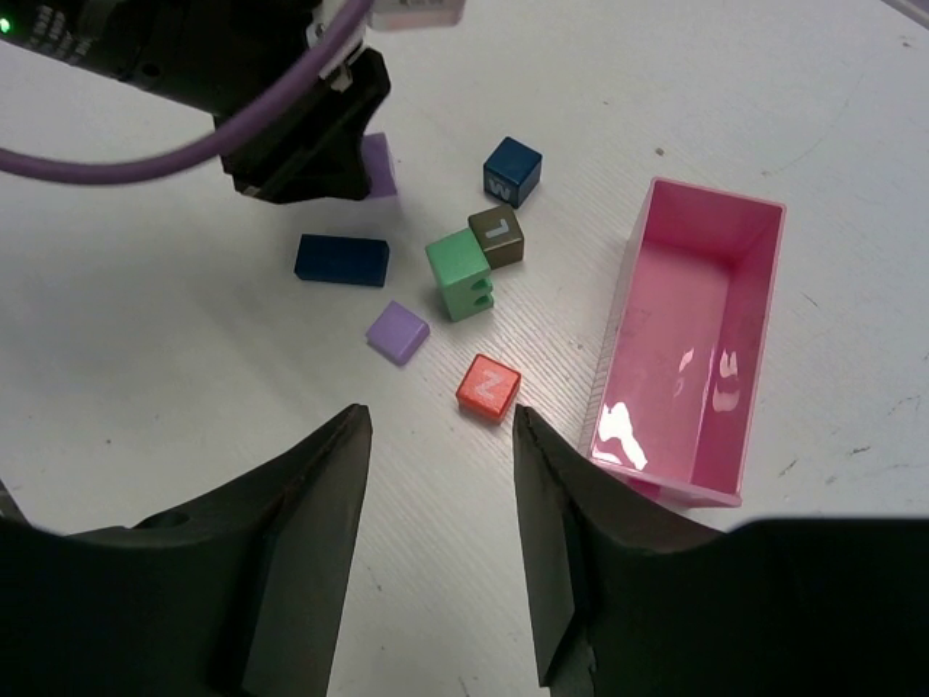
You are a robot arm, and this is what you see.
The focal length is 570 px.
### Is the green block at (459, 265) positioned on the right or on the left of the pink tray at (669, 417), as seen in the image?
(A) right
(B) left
(B)

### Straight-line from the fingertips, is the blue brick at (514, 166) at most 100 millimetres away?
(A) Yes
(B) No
(B)

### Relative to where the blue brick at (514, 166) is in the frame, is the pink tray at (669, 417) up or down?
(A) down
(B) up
(A)

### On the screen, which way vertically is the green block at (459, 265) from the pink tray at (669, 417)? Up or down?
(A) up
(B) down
(A)

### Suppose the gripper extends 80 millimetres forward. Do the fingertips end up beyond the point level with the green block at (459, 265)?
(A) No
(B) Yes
(A)

